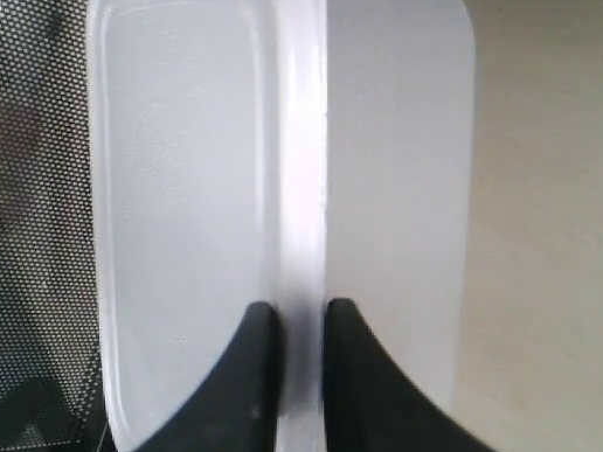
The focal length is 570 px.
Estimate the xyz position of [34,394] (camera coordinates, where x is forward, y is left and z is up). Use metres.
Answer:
(0.292, 0.132, -0.083)

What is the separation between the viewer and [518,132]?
0.228m

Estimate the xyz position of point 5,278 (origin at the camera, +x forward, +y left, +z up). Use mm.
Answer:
(268, 136, -24)

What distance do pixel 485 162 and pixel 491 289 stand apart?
0.169 ft

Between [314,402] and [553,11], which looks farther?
[553,11]

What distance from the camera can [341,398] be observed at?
91mm

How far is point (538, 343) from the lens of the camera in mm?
211

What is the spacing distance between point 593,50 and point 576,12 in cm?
1.8

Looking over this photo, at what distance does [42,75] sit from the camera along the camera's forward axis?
9.87 inches

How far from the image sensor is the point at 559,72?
218 millimetres

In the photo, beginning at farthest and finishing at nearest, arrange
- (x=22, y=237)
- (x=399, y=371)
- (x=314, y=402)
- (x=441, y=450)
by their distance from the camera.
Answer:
(x=22, y=237) > (x=314, y=402) > (x=399, y=371) > (x=441, y=450)

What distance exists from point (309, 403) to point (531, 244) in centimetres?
13.6

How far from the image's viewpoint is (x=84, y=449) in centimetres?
31.6

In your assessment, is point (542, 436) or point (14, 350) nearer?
point (542, 436)

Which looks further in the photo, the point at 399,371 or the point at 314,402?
the point at 314,402

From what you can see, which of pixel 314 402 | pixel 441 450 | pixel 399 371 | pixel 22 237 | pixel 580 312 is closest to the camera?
pixel 441 450

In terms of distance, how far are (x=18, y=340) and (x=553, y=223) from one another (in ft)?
0.797

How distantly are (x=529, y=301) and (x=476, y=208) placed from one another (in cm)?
4.4

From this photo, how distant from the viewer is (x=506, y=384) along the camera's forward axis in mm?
217

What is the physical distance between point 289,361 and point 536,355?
13.1 centimetres

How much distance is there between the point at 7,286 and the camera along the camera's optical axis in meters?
0.270

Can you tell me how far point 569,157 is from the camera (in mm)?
211

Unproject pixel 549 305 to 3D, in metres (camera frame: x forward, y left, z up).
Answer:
(0.209, -0.088, -0.028)
